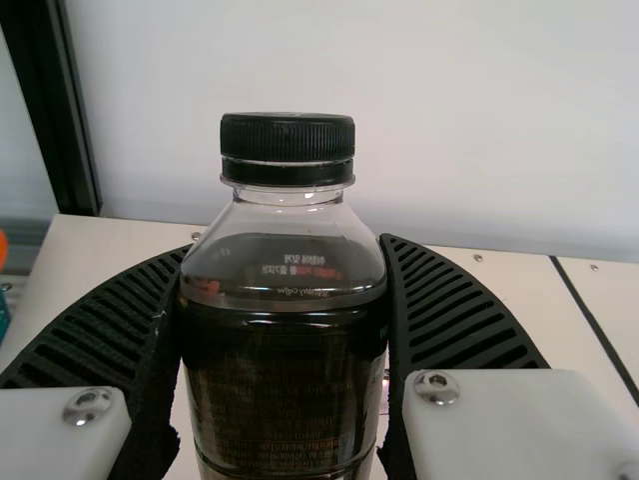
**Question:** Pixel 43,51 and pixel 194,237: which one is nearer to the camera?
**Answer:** Pixel 43,51.

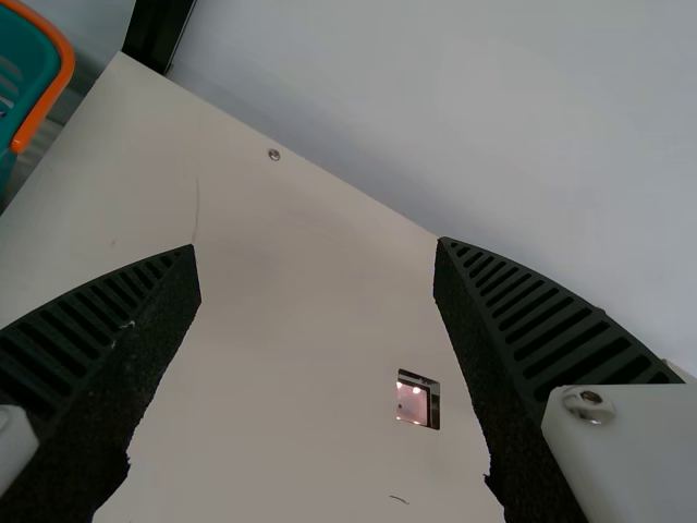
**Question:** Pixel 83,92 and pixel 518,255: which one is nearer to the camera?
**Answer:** Pixel 83,92.

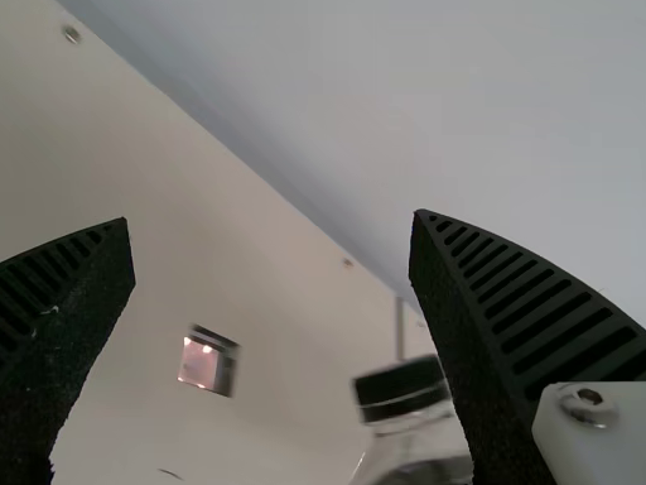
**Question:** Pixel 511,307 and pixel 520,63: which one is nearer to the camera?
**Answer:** Pixel 511,307.

